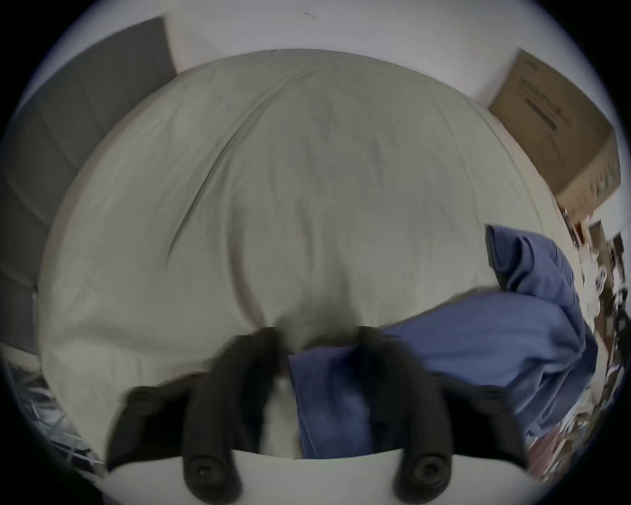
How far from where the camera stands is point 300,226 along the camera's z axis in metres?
0.108

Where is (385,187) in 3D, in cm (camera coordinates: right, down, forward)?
(4.9, -4.7, 12.2)

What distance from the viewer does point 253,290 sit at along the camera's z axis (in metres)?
0.095

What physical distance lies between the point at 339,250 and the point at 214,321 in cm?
8.0

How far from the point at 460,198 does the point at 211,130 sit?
0.798ft

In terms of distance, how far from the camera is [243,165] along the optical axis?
12.3cm

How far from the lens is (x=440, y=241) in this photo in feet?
0.362

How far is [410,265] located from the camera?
104mm

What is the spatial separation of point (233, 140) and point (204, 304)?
0.441 ft

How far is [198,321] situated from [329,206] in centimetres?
10.3

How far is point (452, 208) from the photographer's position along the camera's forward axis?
0.122 metres

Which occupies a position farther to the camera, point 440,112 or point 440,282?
point 440,112

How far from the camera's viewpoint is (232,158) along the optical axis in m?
0.126

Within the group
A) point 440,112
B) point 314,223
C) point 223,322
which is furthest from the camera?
point 440,112

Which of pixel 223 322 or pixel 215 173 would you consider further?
pixel 215 173

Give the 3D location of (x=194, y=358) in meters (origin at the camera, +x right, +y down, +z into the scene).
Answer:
(-0.068, 0.059, 0.079)

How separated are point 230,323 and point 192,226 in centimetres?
6.8

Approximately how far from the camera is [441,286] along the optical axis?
0.327 ft

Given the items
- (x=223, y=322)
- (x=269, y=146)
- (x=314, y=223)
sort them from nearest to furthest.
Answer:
(x=223, y=322) < (x=314, y=223) < (x=269, y=146)

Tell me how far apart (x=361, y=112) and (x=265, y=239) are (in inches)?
6.76

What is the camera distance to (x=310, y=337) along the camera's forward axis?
0.291 feet

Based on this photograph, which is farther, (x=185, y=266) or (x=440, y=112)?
(x=440, y=112)

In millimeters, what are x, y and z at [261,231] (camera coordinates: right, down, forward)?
(-32, -13, 106)
